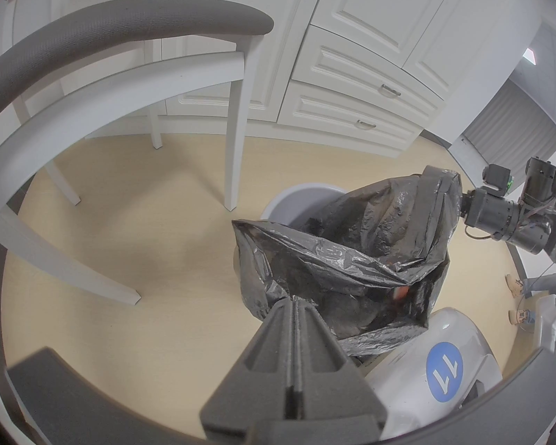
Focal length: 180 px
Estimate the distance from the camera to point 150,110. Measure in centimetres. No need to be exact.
Approximately 42 cm.
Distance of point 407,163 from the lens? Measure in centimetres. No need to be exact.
I'd say 96 cm.
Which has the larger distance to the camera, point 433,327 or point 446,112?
Point 446,112, it's more distant.
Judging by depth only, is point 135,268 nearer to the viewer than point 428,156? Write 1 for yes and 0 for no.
1
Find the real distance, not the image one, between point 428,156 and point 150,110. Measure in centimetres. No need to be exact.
Estimated: 190 cm.
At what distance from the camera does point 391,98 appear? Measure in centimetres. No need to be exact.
That's 55 cm.
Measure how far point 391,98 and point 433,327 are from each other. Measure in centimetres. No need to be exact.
Estimated: 79 cm.
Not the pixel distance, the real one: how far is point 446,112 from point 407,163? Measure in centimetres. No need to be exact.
The distance is about 115 cm.
